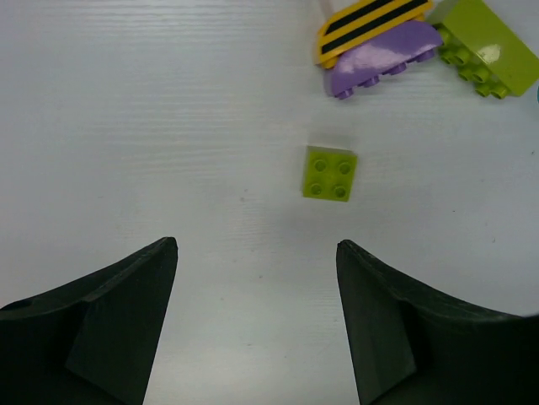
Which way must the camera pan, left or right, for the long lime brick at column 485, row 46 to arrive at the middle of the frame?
right
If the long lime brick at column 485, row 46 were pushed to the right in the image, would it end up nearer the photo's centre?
no
